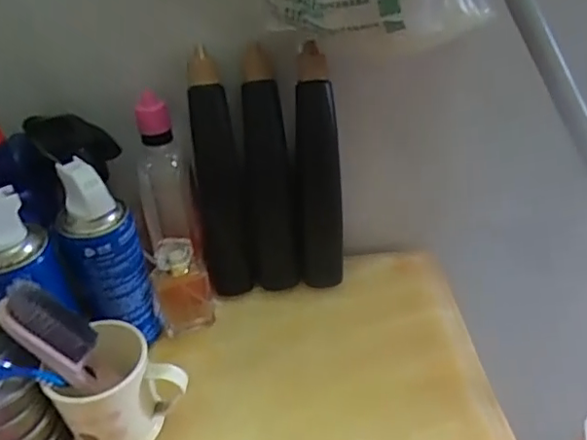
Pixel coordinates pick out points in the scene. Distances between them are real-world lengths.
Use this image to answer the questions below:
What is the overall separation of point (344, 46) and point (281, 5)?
0.061 meters

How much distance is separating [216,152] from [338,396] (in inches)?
10.73

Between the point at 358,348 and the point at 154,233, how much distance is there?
0.810ft

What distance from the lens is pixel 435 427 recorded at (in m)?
0.531

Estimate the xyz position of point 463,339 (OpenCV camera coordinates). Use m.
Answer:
(0.180, 0.126, 0.605)

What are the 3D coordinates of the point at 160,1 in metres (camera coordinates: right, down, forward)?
(-0.121, -0.198, 0.535)

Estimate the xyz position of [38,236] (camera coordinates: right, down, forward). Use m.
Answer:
(-0.213, 0.013, 0.500)

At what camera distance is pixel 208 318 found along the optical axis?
0.619m

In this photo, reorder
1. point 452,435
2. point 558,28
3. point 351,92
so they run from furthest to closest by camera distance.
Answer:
point 351,92
point 452,435
point 558,28

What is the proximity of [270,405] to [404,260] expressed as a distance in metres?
0.243

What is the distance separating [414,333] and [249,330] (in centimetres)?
17.4

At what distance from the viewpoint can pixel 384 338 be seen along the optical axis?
0.608 m

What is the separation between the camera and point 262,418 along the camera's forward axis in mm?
552

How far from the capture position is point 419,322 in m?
0.619

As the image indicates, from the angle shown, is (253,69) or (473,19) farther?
(253,69)

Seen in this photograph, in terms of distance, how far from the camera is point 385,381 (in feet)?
1.898

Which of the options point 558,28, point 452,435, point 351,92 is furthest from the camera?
point 351,92

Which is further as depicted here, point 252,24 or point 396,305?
point 396,305

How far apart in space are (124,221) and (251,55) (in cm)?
19.0

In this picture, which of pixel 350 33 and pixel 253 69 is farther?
pixel 253 69

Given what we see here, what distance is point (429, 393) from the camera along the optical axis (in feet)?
1.846

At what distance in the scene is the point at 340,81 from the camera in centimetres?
56.3

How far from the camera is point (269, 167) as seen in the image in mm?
616
